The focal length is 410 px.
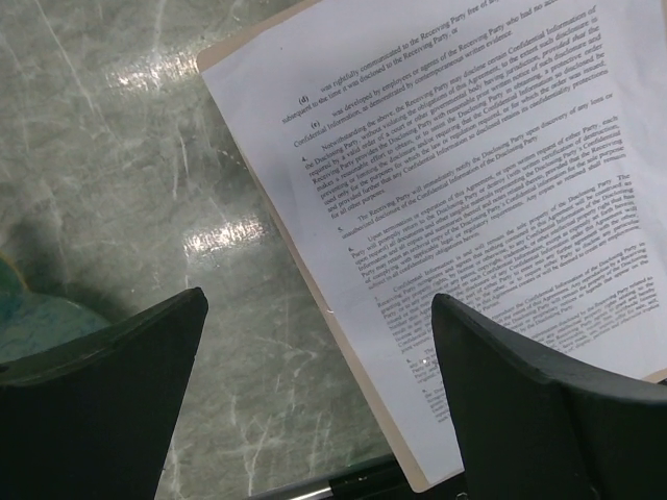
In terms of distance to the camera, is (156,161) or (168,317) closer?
(168,317)

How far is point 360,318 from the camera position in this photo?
0.250 meters

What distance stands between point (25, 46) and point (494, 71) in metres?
0.238

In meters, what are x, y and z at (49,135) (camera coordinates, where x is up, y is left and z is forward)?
(0.062, 0.149, 0.213)

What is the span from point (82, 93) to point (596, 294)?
12.78 inches

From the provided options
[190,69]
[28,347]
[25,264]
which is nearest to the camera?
[28,347]

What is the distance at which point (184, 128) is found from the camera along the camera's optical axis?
0.725 ft

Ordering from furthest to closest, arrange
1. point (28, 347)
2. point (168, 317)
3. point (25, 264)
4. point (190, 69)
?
point (25, 264), point (190, 69), point (28, 347), point (168, 317)

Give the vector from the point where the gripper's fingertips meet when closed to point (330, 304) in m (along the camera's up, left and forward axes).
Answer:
(-0.014, -0.005, 0.096)

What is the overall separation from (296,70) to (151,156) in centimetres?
9.2

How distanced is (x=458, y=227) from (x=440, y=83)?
3.13 inches

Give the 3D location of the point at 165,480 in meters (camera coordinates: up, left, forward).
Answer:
(-0.178, 0.130, 0.314)

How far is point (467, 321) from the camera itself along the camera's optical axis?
0.113 m

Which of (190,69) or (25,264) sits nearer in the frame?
(190,69)

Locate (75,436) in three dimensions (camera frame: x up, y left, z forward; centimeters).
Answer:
(-3.5, 4.9, 7.7)

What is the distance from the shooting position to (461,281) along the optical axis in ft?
0.810

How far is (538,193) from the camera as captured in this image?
0.778ft

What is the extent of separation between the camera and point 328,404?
1.011 ft

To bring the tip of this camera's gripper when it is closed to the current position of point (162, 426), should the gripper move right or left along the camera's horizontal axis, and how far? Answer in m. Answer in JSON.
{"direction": "left", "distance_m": 0.042}

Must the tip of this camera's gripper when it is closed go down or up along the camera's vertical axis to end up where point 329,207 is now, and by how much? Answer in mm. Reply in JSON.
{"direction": "up", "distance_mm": 42}

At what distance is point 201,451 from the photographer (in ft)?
1.012

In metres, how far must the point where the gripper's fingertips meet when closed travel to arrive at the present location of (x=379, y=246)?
0.095

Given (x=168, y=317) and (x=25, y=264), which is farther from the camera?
(x=25, y=264)

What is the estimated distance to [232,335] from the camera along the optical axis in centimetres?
27.4

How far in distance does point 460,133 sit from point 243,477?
11.85 inches

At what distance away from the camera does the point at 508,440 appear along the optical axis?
8.5 cm

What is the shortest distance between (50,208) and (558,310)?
1.019 feet
